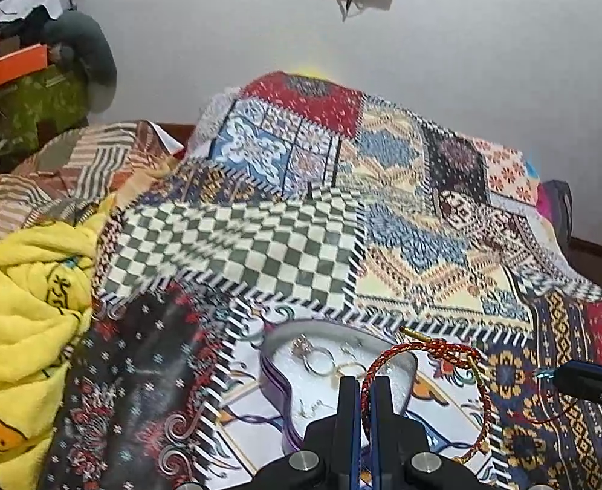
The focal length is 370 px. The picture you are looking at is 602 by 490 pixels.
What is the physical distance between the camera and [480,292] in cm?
31.5

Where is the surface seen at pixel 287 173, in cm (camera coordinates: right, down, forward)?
(-2.4, -11.6, 60.1)

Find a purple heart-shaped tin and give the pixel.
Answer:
(275, 395)

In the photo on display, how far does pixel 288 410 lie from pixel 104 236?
324mm

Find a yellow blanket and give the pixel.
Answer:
(3, 329)

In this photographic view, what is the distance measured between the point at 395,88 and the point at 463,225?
0.984 metres

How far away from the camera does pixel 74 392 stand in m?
0.267

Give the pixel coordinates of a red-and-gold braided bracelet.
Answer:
[487,408]

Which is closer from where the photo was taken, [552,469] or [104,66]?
[552,469]

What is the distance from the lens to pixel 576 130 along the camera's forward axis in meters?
1.314

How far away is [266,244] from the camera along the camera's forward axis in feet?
1.017

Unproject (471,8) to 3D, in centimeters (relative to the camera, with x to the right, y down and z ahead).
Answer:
(59.7, -95.0, 112.1)

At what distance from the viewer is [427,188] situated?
649mm

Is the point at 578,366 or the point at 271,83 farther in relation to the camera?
the point at 271,83

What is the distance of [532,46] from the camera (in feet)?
3.776

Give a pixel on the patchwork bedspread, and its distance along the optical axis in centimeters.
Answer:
[427,262], 33.1 centimeters

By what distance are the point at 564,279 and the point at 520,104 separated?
1176mm

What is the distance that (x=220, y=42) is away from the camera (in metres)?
1.323

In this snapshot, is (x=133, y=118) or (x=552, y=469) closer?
(x=552, y=469)

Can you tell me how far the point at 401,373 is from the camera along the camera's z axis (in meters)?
0.220

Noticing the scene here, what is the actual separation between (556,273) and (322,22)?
48.26 inches
